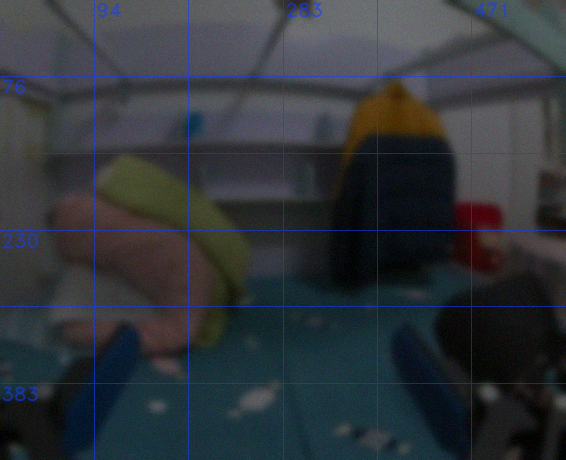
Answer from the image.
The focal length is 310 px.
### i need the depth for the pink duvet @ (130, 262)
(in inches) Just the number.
29.6

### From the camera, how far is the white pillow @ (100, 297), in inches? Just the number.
29.6

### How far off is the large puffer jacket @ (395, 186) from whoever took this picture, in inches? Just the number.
46.6

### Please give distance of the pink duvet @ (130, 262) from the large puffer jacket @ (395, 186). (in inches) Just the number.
38.8

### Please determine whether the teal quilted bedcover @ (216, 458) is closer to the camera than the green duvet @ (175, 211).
Yes

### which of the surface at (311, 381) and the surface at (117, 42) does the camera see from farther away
surface at (117, 42)

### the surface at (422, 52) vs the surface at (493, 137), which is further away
surface at (493, 137)

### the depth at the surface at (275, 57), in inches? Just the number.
47.6

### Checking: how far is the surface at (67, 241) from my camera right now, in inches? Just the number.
28.3

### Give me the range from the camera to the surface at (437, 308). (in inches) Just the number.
47.4

